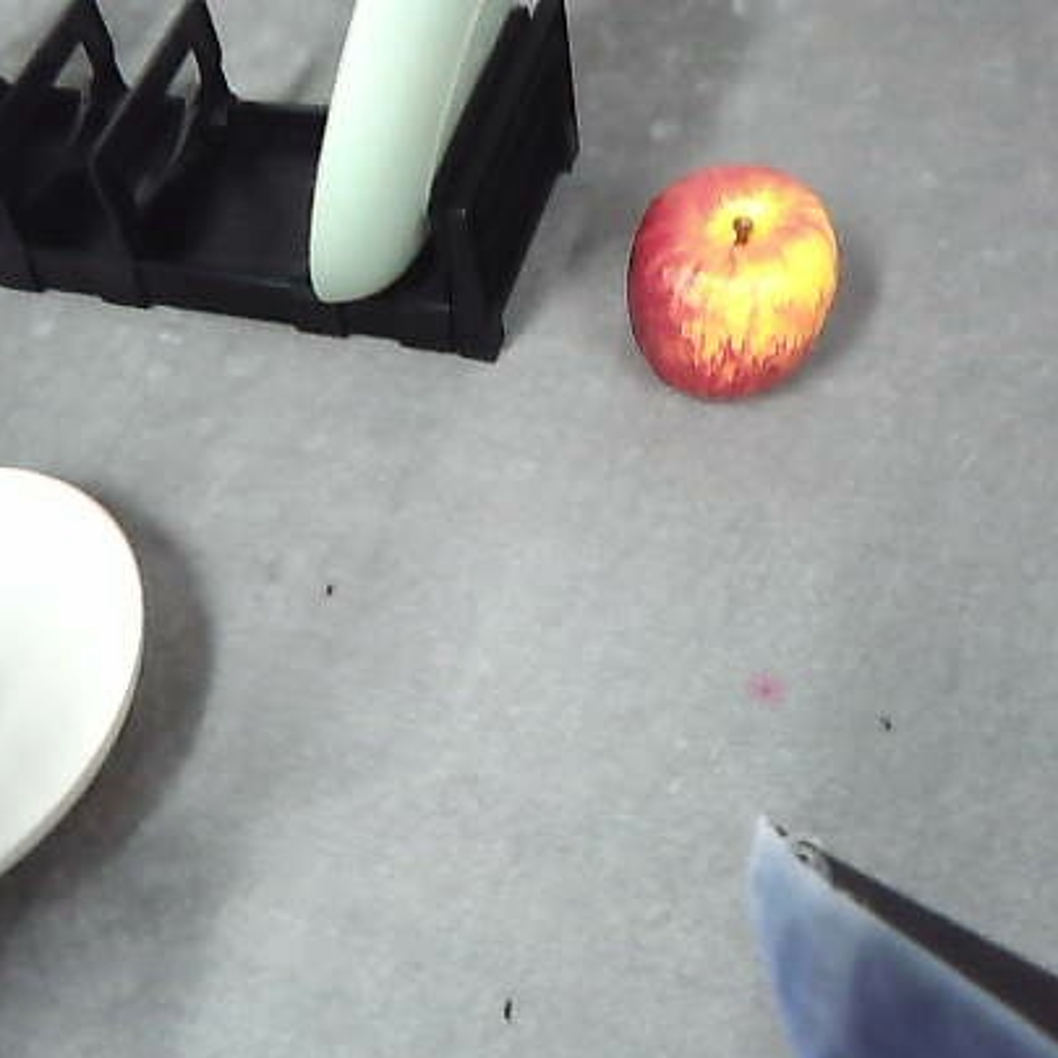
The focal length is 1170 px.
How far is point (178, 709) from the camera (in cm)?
43.0
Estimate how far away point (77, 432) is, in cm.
50.4
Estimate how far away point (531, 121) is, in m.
0.455
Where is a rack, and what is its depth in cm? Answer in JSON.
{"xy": [147, 194], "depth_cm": 52.2}
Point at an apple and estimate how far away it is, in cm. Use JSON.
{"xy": [732, 275], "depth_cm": 38.6}
